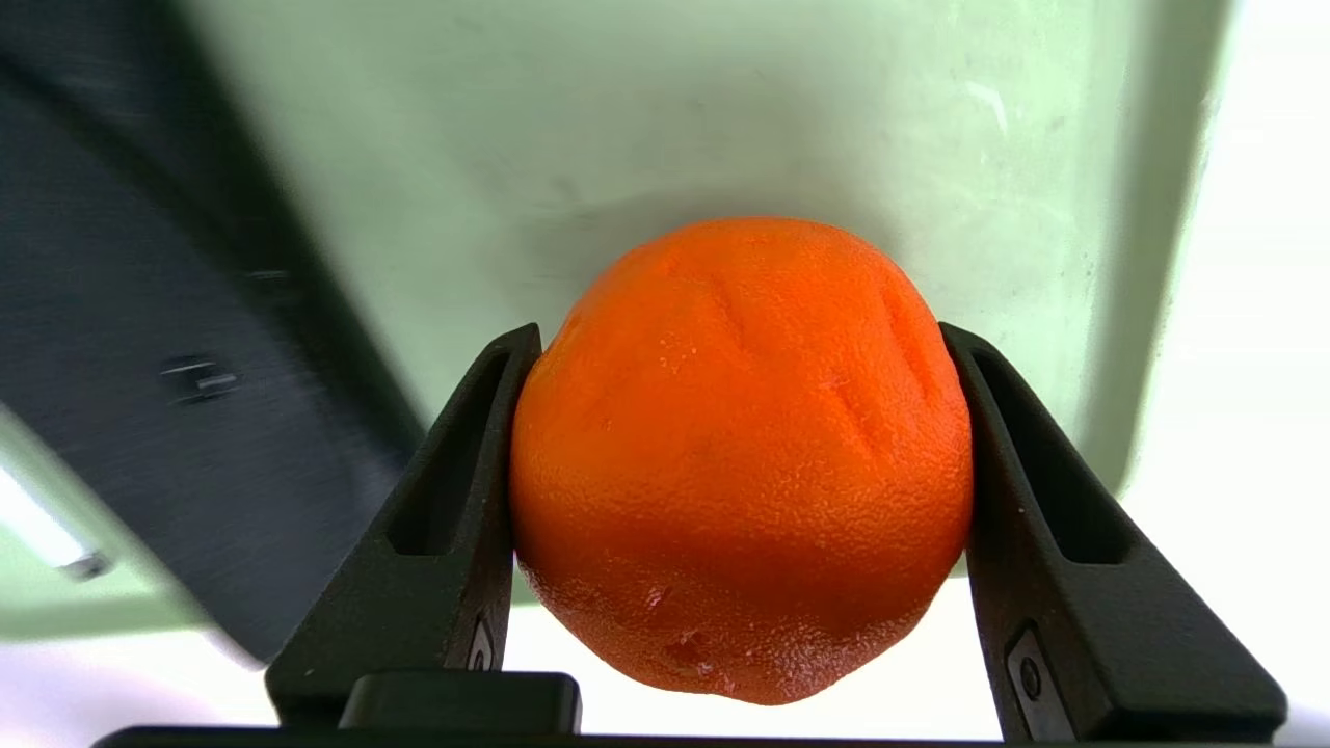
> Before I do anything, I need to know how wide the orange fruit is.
Side to side, the width of the orange fruit is about 0.060 metres.
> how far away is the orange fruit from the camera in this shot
By my estimate, the orange fruit is 0.079 metres from the camera.
